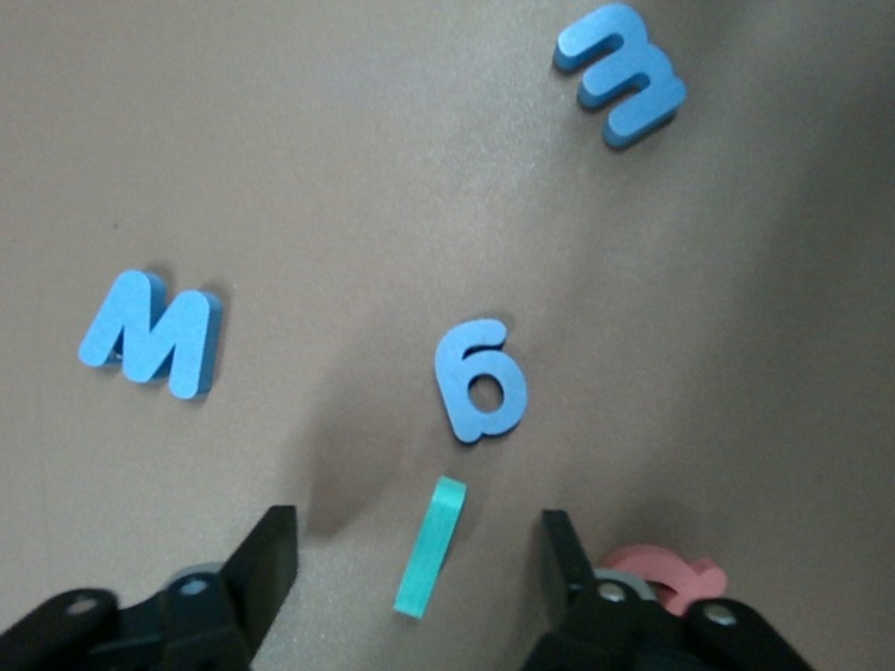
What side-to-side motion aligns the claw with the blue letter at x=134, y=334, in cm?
left: 8.3 centimetres
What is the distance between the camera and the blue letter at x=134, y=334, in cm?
15.9 centimetres
